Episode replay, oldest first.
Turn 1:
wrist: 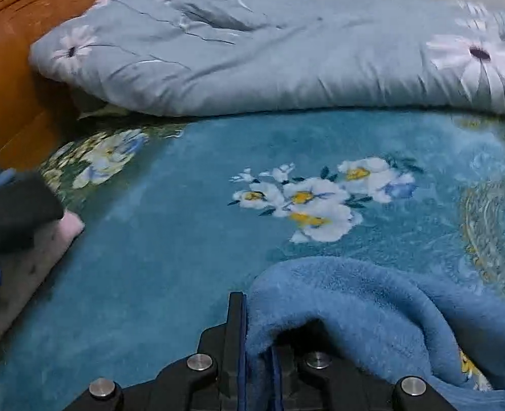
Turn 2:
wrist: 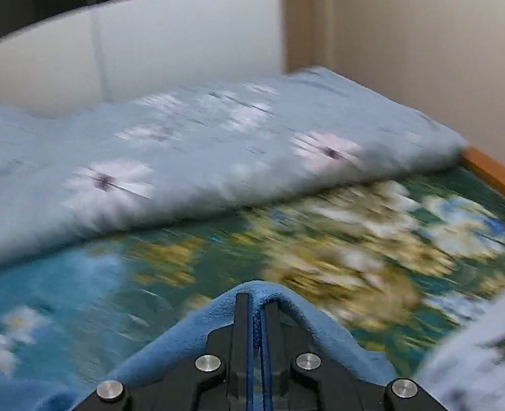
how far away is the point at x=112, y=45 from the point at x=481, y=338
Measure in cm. 176.9 cm
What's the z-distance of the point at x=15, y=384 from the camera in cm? 29.3 cm
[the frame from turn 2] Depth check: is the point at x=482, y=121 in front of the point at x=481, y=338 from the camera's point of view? No
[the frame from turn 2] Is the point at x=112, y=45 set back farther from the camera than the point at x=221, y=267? Yes
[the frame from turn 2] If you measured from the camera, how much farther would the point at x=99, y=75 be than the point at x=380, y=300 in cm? 101.7 cm
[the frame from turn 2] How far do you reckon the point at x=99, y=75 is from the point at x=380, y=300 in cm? 163.3 cm
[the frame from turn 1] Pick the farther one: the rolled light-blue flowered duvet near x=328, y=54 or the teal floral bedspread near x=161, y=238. The rolled light-blue flowered duvet
